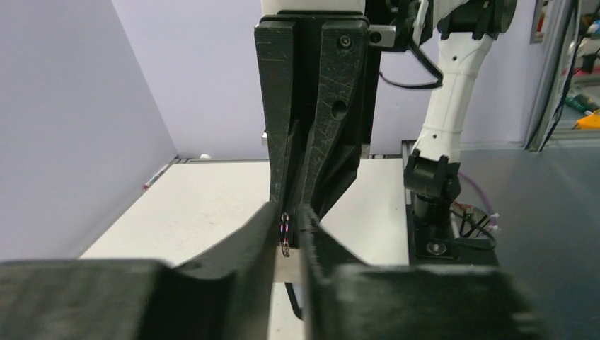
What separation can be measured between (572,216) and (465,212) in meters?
0.174

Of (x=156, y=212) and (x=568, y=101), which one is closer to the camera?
(x=156, y=212)

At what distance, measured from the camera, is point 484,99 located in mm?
727

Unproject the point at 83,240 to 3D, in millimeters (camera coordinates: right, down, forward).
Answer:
(-528, 163, 744)

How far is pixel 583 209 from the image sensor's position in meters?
0.554

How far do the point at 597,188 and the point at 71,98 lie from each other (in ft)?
3.738

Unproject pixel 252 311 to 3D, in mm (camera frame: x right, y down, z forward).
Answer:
(-11, 34, 75)

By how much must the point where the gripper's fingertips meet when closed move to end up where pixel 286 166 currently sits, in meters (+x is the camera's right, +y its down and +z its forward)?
(-0.001, -0.021, 0.019)

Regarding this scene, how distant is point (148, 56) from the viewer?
88.9 cm

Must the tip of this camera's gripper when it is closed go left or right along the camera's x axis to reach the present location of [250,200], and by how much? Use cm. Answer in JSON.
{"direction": "left", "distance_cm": 11.2}

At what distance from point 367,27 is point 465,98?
1.259ft

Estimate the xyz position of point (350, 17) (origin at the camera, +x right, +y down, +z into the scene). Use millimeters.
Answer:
(27, -80, 155)

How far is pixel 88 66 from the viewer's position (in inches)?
29.63

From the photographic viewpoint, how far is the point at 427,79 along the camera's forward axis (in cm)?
73.1

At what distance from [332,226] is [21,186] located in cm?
64.0

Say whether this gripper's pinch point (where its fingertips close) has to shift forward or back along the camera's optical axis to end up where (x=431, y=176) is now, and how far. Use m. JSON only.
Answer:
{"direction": "forward", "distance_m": 0.345}

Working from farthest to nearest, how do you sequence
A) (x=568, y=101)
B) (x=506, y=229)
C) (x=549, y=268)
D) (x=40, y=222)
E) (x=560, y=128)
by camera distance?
1. (x=568, y=101)
2. (x=560, y=128)
3. (x=40, y=222)
4. (x=506, y=229)
5. (x=549, y=268)

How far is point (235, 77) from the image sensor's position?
85.7cm

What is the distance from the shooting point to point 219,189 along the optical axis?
821 millimetres

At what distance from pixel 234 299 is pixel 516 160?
831 millimetres

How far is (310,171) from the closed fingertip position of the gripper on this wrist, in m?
0.026

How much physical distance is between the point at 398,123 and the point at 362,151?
65.6 centimetres

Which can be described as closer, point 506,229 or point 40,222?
point 506,229

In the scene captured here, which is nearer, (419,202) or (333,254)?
(333,254)

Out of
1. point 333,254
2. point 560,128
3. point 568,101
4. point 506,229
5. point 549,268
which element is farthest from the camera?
point 568,101

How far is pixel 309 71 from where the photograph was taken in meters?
0.175

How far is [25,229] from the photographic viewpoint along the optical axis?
0.624m
